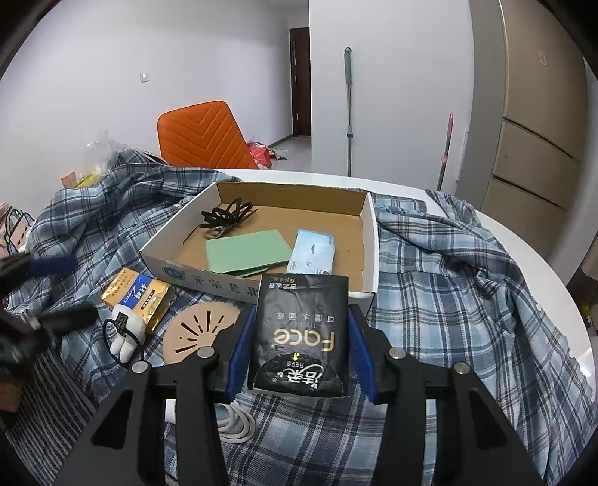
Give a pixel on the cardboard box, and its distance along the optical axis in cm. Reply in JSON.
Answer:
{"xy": [224, 283], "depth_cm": 19.5}

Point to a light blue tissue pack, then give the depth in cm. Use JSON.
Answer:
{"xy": [312, 252], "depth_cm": 22.3}

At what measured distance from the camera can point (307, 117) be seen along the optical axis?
3.597 metres

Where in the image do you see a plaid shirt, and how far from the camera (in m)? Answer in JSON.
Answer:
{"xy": [449, 280], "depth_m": 0.225}

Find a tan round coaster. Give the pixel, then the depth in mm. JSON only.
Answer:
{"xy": [198, 331], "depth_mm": 169}

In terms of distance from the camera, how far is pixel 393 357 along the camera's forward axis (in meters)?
0.071

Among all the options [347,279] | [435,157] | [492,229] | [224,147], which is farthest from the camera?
[435,157]

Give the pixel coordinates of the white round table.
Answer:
(497,224)

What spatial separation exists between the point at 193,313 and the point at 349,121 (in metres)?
1.334

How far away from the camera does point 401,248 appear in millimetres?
272

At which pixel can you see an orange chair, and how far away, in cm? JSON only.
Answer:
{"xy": [202, 135], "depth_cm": 81.8}

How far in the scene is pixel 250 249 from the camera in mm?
261

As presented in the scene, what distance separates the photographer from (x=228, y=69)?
1917 millimetres

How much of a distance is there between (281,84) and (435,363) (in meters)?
4.056

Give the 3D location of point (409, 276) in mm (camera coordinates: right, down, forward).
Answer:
(122, 29, 230)

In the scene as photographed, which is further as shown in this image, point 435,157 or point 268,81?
point 268,81

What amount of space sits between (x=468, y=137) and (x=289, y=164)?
7.100 feet

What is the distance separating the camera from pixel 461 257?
214 mm

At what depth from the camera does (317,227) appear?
1.003ft

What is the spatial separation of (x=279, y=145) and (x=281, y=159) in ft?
2.355

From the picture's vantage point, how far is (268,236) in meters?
0.285

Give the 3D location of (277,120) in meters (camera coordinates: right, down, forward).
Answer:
(-0.334, -2.069, 3.267)

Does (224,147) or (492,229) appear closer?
(492,229)
